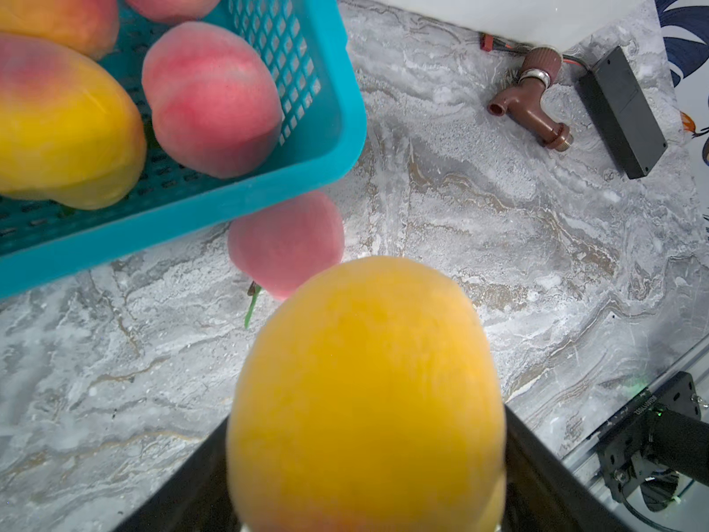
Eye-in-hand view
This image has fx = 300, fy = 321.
How far is pixel column 321, row 29 to pixel column 42, row 383?
A) 0.147 m
B) 0.832 m
C) 0.467 m
D) 0.262 m
Answer:
D
Next: pixel column 233, row 36 or pixel column 42, row 383, which is closer to the camera?
A) pixel column 42, row 383
B) pixel column 233, row 36
Answer:
B
Which is at a greater distance from the camera, pixel column 669, row 426 or pixel column 396, row 139?
A) pixel column 669, row 426
B) pixel column 396, row 139
Answer:
A
Tell me how far into the scene pixel column 321, row 29 sits, measured from the camera.
A) 0.064 m
B) 0.042 m
C) 0.148 m
D) 0.098 m
Answer:
C
What is the distance between the camera and pixel column 181, row 242?
A) 0.047 m
B) 0.103 m
C) 0.225 m
Answer:
C
